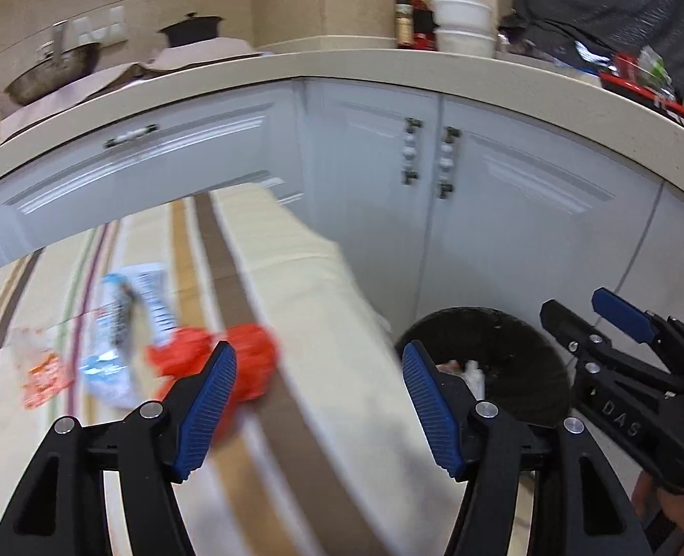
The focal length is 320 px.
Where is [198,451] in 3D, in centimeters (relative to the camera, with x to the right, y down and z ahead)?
(-3.7, 4.6, 6.9)

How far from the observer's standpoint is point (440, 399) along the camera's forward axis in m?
0.082

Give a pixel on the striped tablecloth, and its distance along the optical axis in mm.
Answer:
(319,273), 261 mm

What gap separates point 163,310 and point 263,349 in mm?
76

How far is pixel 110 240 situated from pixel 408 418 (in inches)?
14.90

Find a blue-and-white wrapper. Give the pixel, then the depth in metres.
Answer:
[107,362], 0.157 metres

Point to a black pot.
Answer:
(190,29)

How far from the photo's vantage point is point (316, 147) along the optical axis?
739 mm

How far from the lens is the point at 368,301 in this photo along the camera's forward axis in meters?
0.854

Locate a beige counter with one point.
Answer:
[370, 64]

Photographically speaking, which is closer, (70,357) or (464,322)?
(70,357)

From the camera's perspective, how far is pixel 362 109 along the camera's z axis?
55.2 centimetres

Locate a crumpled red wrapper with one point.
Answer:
(243,362)

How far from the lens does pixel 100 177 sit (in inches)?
19.00

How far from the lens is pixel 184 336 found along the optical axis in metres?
0.149

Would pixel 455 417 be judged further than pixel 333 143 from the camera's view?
No

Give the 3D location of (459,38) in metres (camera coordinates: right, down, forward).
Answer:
(0.326, -0.628, 0.626)

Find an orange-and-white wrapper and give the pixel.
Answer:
(40, 372)

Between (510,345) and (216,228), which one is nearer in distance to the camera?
(216,228)

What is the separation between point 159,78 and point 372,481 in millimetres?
674

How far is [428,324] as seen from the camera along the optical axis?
17.65 inches

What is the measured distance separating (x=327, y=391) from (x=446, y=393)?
107 mm

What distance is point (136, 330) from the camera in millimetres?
210
